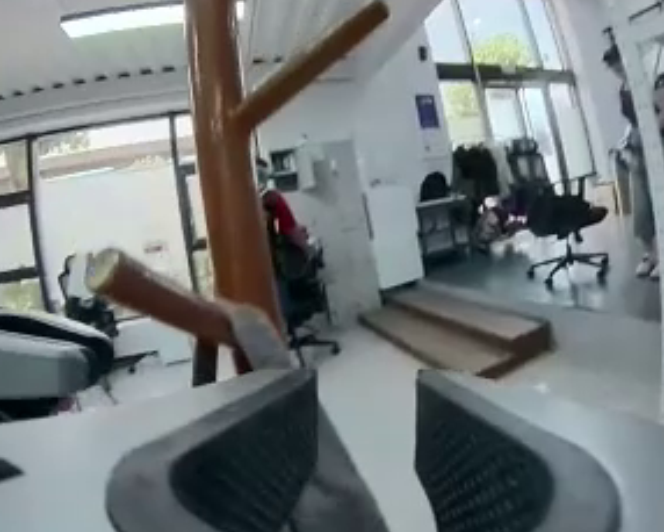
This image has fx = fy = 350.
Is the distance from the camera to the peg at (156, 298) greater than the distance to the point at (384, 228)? No
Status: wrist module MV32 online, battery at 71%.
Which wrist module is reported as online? MV32
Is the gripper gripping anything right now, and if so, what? Nothing clearly; its jaws are open
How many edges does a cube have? Twelve edges
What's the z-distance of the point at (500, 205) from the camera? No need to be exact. ~390 cm
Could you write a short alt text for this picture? A gripper with open jaws faces a brown wooden stand with pegs in a bright room with office chairs and large windows.
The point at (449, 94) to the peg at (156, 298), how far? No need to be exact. ~454 cm
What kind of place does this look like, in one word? Office
